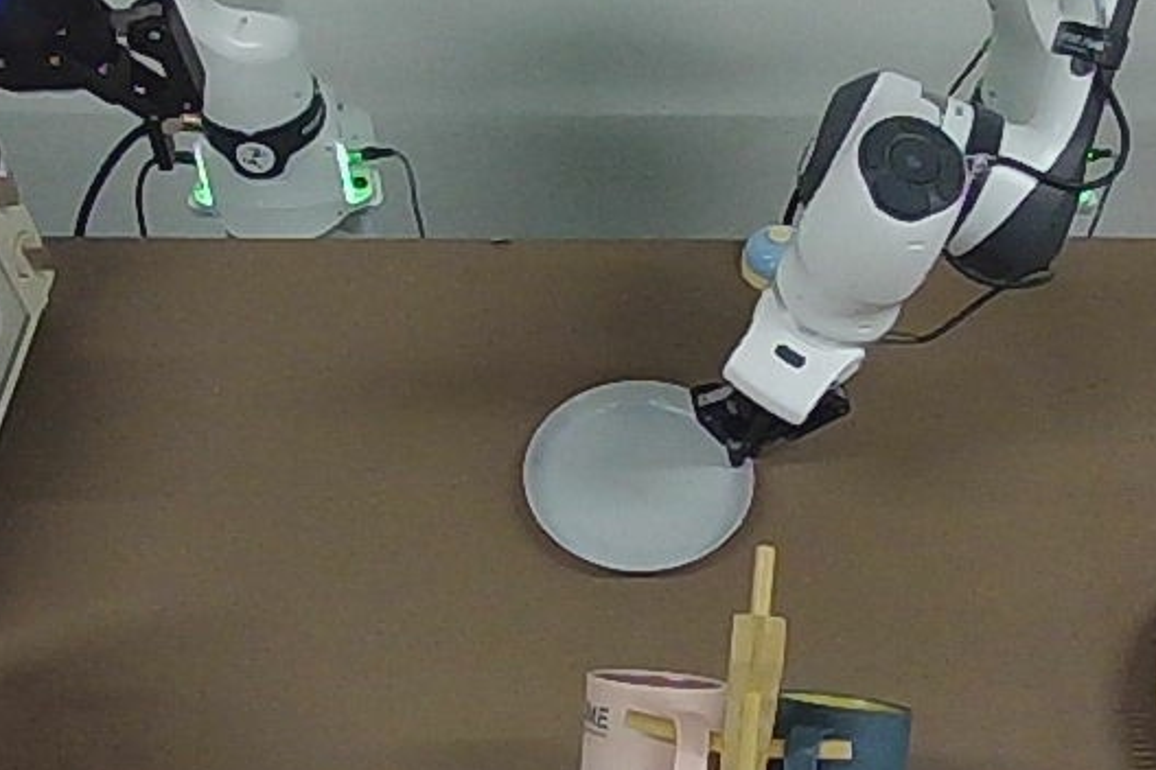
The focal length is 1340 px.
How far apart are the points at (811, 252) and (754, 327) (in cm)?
7.5
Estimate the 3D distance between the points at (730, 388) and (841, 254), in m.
0.200
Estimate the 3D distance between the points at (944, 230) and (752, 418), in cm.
25.3
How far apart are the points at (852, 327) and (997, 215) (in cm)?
11.9
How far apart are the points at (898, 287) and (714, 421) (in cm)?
22.0
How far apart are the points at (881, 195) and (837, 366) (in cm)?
13.9
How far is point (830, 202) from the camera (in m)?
0.820
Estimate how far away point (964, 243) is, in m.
0.898
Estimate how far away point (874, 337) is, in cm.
90.0
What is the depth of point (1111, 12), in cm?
85.1
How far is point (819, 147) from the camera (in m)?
0.868
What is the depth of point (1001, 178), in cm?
87.1
